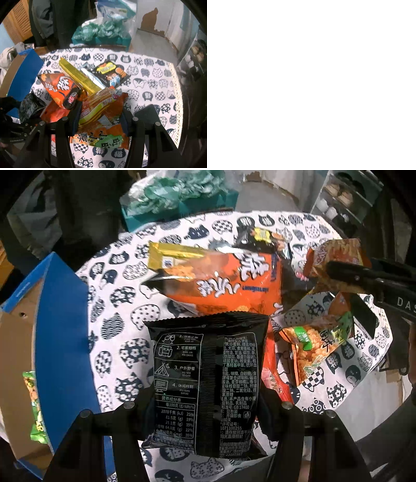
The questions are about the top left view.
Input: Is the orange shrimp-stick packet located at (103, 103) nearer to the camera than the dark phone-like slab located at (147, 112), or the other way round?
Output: orange shrimp-stick packet
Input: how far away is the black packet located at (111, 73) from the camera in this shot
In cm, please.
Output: 22.4
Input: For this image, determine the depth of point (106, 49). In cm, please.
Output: 29.6
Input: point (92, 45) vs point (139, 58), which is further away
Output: point (92, 45)
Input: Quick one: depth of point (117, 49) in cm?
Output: 44.1
